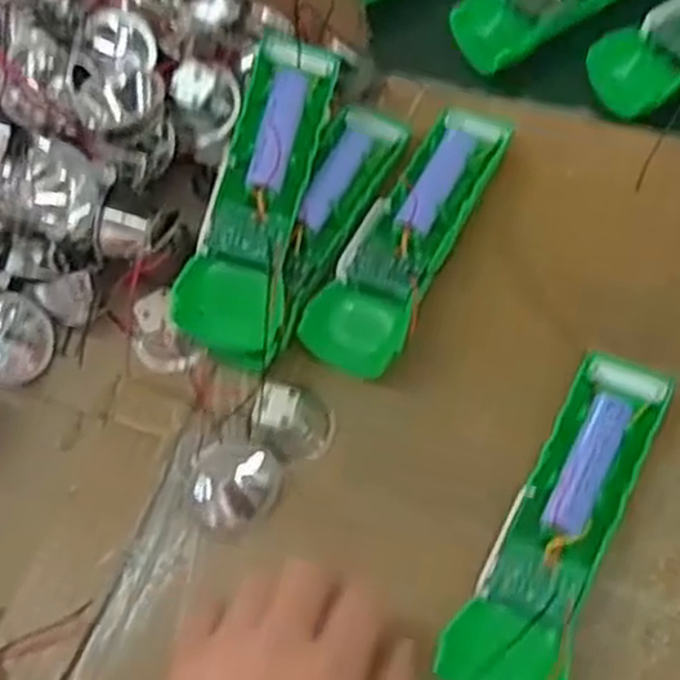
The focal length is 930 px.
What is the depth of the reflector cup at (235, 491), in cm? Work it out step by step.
Edge pixels: (188, 485), (283, 485)
True size: about 4.5 cm
Apparent size = 283 - 188 = 95 px
Depth = focal length * true size / apparent size = 930 * 4.5 / 95 = 44.1 cm
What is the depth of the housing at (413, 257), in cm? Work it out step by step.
Edge pixels: (470, 112), (335, 368)
True size: about 15.2 cm
Apparent size = sqrt((470 - 335)^2 + (368 - 112)^2) = 289 px
Depth = focal length * true size / apparent size = 930 * 15.2 / 289 = 48.9 cm
